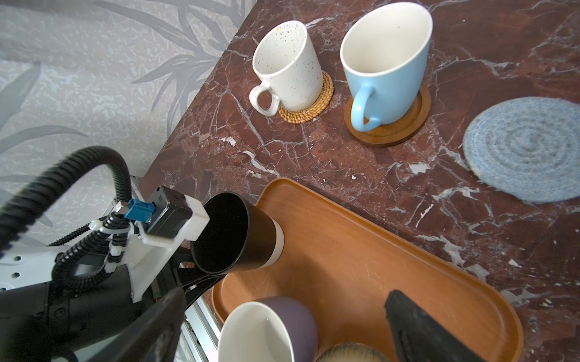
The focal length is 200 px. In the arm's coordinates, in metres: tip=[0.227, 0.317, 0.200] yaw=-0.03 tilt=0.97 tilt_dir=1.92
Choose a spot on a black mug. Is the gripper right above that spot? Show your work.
Black mug: at (250, 242)
Spot straight below the gripper: (354, 283)
Offset right in the picture ≈ -0.088 m
Offset up in the picture ≈ 0.040 m
Picture right, in the arm's axes = (cos(yaw), sin(yaw)) = (cos(-0.03), sin(-0.03)) = (1.000, -0.030)
Picture up, in the arm's axes = (-sin(yaw), cos(yaw)) = (0.030, 1.000)
Move = offset right * picture right + offset up * picture up = -0.088 * (1.000, -0.030) + 0.040 * (0.030, 1.000) = (-0.087, 0.043) m
Target = tip + move = (0.227, 0.317) + (-0.087, 0.043) = (0.140, 0.360) m
Length of the move = sqrt((-0.087)^2 + 0.043^2) = 0.097 m
Lined up (within 0.02 m)? 0.097 >= 0.02, so no
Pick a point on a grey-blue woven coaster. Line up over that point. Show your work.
Grey-blue woven coaster: at (522, 137)
Spot straight below the gripper: (354, 283)
Offset right in the picture ≈ 0.189 m
Offset up in the picture ≈ 0.132 m
Picture right, in the arm's axes = (cos(yaw), sin(yaw)) = (cos(-0.03), sin(-0.03)) = (1.000, -0.030)
Picture up, in the arm's axes = (-sin(yaw), cos(yaw)) = (0.030, 1.000)
Move = offset right * picture right + offset up * picture up = 0.189 * (1.000, -0.030) + 0.132 * (0.030, 1.000) = (0.193, 0.126) m
Target = tip + move = (0.227, 0.317) + (0.193, 0.126) = (0.420, 0.443) m
Length of the move = sqrt(0.193^2 + 0.126^2) = 0.230 m
Lined up before moving (within 0.02 m)? 0.230 >= 0.02, so no
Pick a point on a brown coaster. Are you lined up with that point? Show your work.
Brown coaster: at (389, 134)
Spot straight below the gripper: (354, 283)
Offset right in the picture ≈ 0.072 m
Offset up in the picture ≈ 0.170 m
Picture right, in the arm's axes = (cos(yaw), sin(yaw)) = (cos(-0.03), sin(-0.03)) = (1.000, -0.030)
Picture up, in the arm's axes = (-sin(yaw), cos(yaw)) = (0.030, 1.000)
Move = offset right * picture right + offset up * picture up = 0.072 * (1.000, -0.030) + 0.170 * (0.030, 1.000) = (0.077, 0.168) m
Target = tip + move = (0.227, 0.317) + (0.077, 0.168) = (0.304, 0.485) m
Length of the move = sqrt(0.077^2 + 0.168^2) = 0.185 m
Lined up (within 0.02 m)? 0.185 >= 0.02, so no
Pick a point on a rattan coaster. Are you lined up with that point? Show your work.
Rattan coaster: at (293, 117)
Spot straight below the gripper: (354, 283)
Offset right in the picture ≈ -0.070 m
Offset up in the picture ≈ 0.254 m
Picture right, in the arm's axes = (cos(yaw), sin(yaw)) = (cos(-0.03), sin(-0.03)) = (1.000, -0.030)
Picture up, in the arm's axes = (-sin(yaw), cos(yaw)) = (0.030, 1.000)
Move = offset right * picture right + offset up * picture up = -0.070 * (1.000, -0.030) + 0.254 * (0.030, 1.000) = (-0.062, 0.256) m
Target = tip + move = (0.227, 0.317) + (-0.062, 0.256) = (0.165, 0.573) m
Length of the move = sqrt((-0.062)^2 + 0.256^2) = 0.263 m
Lined up (within 0.02 m)? 0.263 >= 0.02, so no
